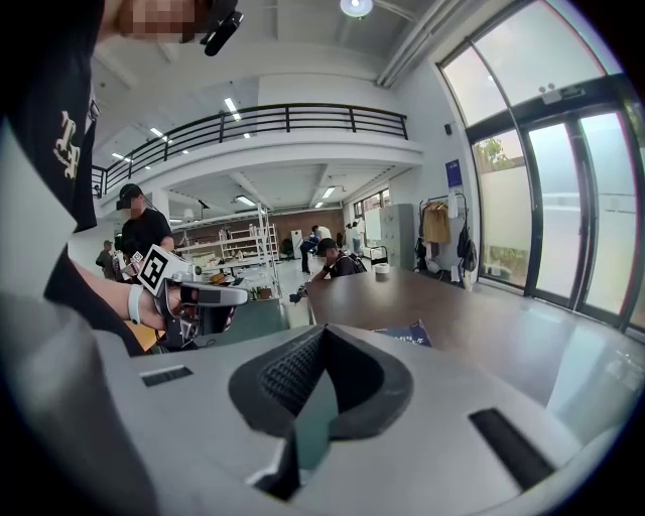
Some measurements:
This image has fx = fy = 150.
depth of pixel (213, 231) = 14 ft
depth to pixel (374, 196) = 17 ft
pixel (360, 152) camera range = 8 ft
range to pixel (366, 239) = 19 ft
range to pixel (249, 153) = 7 ft
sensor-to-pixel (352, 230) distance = 17 ft
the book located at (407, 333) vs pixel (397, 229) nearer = the book located at (407, 333)
